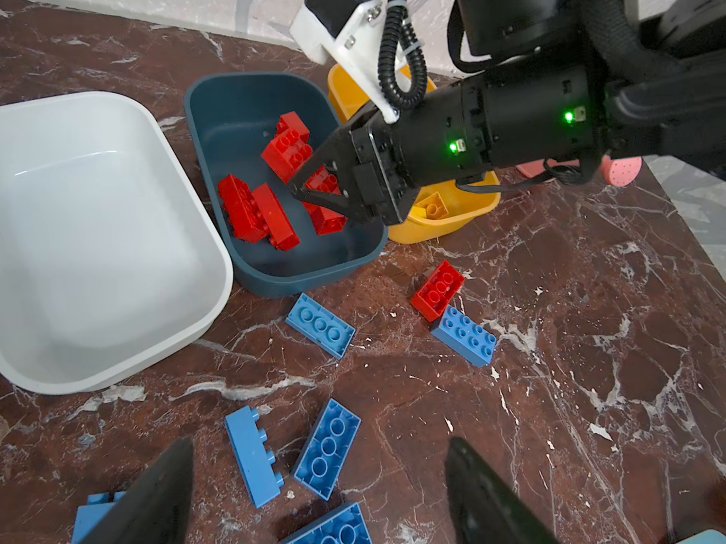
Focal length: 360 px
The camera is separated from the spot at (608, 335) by 510mm.
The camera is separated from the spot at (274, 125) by 442mm.
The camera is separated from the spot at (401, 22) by 193mm.
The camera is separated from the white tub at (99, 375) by 216mm.
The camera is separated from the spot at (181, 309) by 310mm.
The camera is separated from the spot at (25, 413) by 241mm.
